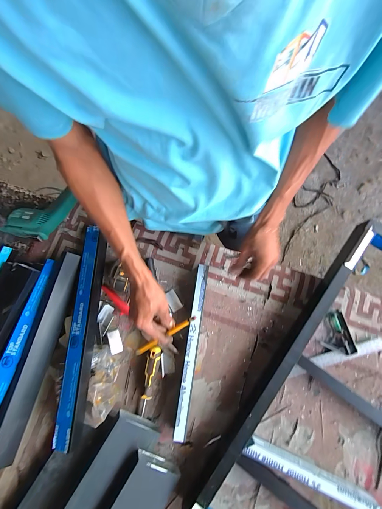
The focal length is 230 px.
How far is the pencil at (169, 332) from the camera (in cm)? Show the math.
Opposite edges: (136, 354), (196, 317)
Actual span across the view: about 13.9 cm
Span in the image = sqrt((196 - 136)^2 + (354 - 317)^2) = 70 px
Depth = focal length * actual span / span in the image = 230 * 13.9 / 70 = 45.7 cm
